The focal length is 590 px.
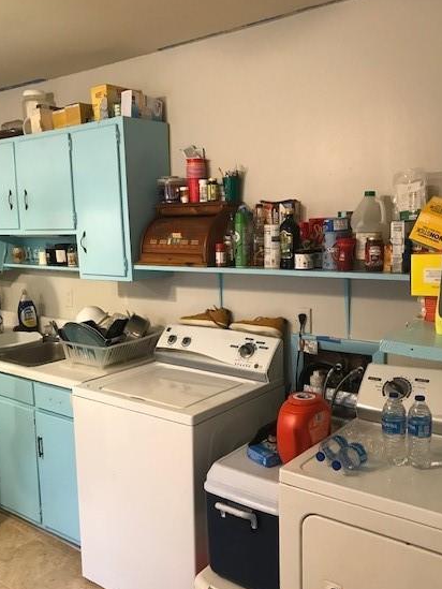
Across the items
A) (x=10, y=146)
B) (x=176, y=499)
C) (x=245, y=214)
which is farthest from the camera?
(x=10, y=146)

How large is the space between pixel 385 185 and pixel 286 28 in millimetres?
804

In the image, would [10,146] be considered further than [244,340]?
Yes

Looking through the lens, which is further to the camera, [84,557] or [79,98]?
[79,98]

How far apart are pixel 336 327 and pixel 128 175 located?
3.89 ft

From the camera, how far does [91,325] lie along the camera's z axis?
292 centimetres

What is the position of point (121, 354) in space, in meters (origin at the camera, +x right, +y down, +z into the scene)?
(-0.49, 0.30, 2.89)

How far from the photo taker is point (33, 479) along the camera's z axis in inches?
117

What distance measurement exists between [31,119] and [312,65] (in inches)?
61.8

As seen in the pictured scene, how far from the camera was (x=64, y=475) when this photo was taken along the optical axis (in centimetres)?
280

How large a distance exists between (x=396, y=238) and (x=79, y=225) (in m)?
1.62

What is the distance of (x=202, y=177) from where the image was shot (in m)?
2.79

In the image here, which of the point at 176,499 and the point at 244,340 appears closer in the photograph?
the point at 176,499

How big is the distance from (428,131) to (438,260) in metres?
0.67

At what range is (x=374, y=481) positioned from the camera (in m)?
1.65

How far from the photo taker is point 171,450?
7.11ft

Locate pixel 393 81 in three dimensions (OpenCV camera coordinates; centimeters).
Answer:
(65, -81, 225)

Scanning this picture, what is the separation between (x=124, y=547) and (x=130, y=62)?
234 cm

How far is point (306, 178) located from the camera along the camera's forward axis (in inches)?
99.3

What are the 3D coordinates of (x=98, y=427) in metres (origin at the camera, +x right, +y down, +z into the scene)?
(-0.51, 0.55, 2.42)

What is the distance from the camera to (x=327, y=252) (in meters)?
2.27

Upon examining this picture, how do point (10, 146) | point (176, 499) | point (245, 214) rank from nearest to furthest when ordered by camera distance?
point (176, 499)
point (245, 214)
point (10, 146)

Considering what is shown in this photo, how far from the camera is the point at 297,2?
236 cm
